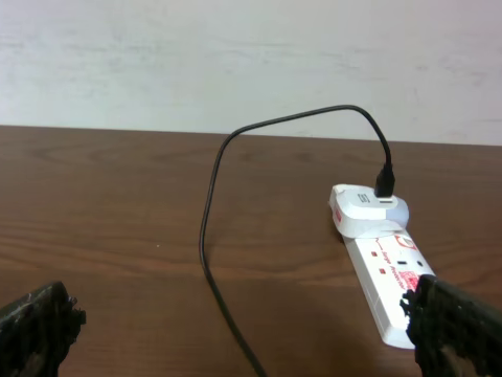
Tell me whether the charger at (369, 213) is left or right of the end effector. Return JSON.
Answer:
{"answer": "right"}
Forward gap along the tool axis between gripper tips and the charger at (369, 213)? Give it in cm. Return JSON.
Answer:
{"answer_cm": 21.5}
